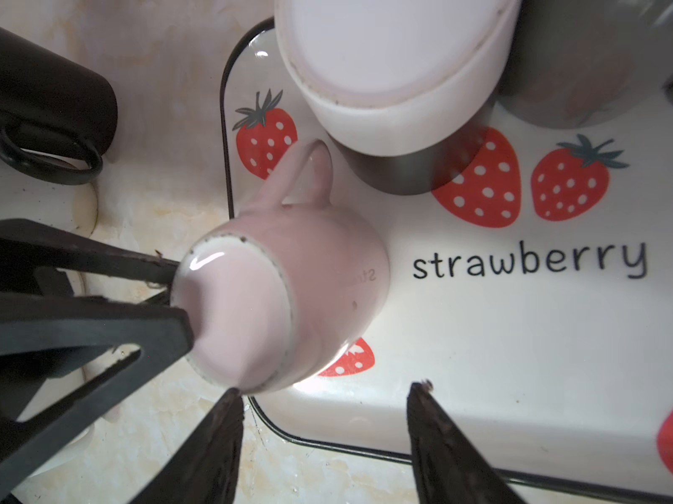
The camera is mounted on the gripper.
Rotate the picture 90 degrees clockwise: which edge, bottom or top, is the black mug at (22, 98) now closer to?
(A) top
(B) bottom
Answer: A
Is the pixel column number of the black mug at (22, 98) lower than that of the image's centre column?
(A) no
(B) yes
Answer: B
